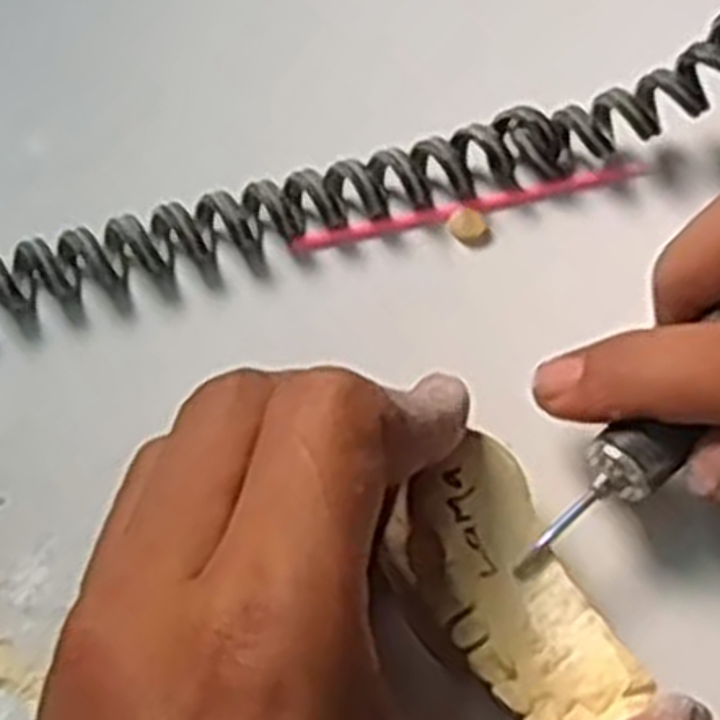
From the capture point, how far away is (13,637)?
0.838 ft

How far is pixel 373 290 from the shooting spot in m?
0.306

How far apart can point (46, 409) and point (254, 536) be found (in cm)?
10.5

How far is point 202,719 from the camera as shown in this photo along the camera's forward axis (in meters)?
0.181

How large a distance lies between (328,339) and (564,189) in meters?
0.074

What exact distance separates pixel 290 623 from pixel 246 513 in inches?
0.85

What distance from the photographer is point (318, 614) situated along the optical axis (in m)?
0.188

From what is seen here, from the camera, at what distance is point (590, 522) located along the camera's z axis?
278 millimetres

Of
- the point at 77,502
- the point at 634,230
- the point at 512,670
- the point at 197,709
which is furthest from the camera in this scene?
the point at 634,230

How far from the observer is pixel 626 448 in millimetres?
262

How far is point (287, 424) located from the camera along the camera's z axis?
0.213m

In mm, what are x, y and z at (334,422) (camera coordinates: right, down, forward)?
(-5, 11, 212)

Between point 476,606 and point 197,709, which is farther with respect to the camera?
point 476,606

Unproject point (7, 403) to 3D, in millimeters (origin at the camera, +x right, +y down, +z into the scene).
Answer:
(-82, 10, 282)

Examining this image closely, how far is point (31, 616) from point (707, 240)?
0.162 m

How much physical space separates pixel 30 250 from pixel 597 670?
15.8 centimetres

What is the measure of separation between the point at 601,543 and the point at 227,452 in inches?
3.84

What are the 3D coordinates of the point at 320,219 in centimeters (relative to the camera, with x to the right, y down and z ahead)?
(-1.0, -3.5, 30.8)

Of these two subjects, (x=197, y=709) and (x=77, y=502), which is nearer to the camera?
(x=197, y=709)

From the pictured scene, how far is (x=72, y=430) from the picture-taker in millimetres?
281

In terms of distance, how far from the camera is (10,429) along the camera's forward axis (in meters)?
0.279

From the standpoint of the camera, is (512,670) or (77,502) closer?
(512,670)

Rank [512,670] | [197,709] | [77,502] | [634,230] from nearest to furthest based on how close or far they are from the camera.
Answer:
[197,709], [512,670], [77,502], [634,230]
